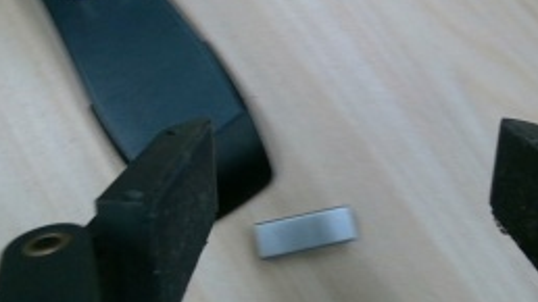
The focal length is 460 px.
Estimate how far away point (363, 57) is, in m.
0.194
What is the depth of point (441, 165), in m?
0.184
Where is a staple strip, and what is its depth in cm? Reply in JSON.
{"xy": [307, 232], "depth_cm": 16.0}
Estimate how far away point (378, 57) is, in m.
0.195
